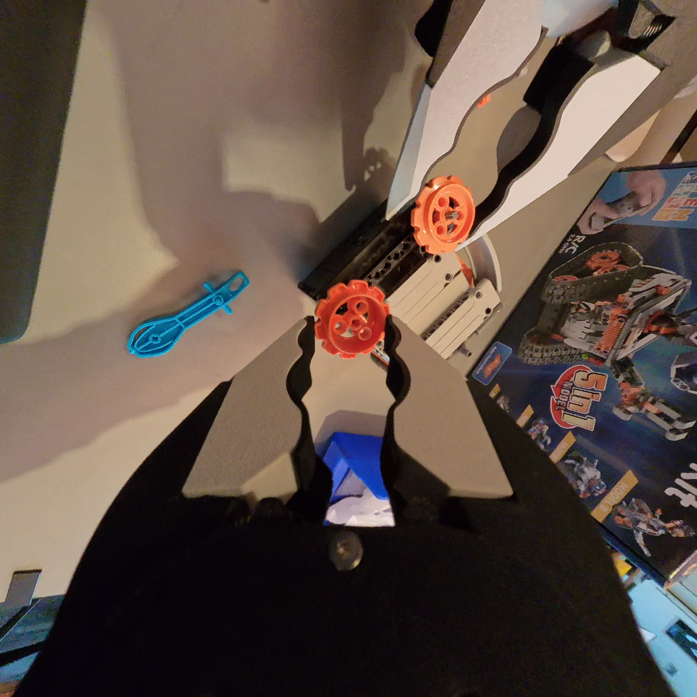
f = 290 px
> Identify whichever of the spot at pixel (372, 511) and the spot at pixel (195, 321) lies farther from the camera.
The spot at pixel (372, 511) is the farther one.
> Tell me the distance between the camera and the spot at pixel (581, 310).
It's 29.9 cm away.
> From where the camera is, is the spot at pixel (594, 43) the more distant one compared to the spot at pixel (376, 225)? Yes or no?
no
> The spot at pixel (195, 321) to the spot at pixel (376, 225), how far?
Just about 14.7 cm.
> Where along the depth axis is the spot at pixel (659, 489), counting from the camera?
It's roughly 21.7 cm from the lens.
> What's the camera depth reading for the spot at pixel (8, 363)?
I'd estimate 19.4 cm.
